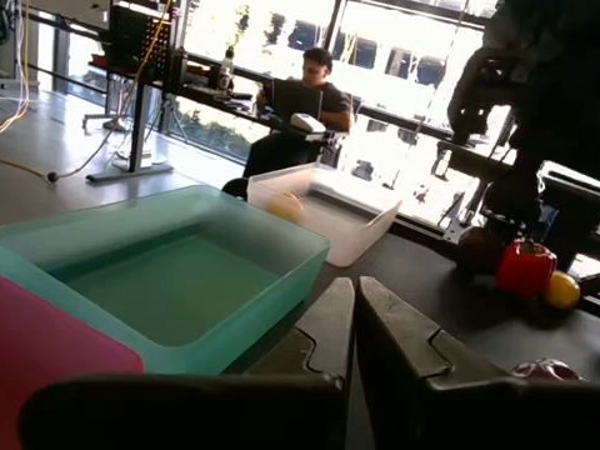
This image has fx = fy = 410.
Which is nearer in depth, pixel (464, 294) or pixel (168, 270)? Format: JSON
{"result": "pixel (168, 270)"}
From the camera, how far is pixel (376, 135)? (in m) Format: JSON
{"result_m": 3.16}
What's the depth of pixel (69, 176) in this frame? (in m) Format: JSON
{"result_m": 2.70}
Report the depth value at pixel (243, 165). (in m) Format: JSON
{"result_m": 3.73}
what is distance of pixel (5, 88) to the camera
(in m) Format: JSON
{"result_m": 3.97}
